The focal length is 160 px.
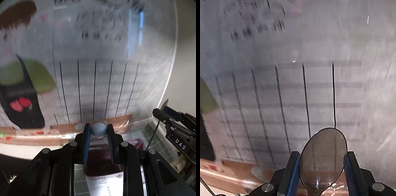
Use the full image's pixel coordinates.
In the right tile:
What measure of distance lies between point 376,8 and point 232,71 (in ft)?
0.776

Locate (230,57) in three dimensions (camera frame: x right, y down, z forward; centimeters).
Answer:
(-11.2, -6.7, 25.2)

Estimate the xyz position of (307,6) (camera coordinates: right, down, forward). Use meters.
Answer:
(0.008, -0.123, 0.197)

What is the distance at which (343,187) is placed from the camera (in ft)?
0.916

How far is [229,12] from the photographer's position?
0.742ft

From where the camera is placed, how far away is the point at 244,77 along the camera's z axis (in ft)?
0.842

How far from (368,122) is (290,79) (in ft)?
0.437

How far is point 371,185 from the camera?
0.227 ft

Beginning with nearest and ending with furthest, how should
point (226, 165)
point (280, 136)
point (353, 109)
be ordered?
point (353, 109) < point (280, 136) < point (226, 165)

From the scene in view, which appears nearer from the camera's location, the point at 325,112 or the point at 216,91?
the point at 325,112

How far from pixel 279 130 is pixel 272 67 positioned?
10.5 centimetres

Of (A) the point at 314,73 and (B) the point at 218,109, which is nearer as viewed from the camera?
(A) the point at 314,73

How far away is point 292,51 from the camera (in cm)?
22.3

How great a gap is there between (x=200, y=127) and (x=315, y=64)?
30.1 cm

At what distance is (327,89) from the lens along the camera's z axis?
0.749 ft

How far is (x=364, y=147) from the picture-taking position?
243 mm

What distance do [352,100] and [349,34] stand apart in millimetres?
92

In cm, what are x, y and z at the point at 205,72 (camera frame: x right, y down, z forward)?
(-17.8, -5.2, 27.6)

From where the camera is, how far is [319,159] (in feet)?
0.357

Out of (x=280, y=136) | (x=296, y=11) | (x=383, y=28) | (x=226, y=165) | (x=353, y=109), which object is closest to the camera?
(x=383, y=28)

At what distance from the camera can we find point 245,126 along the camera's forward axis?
0.957 feet

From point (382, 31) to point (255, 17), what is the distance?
179mm
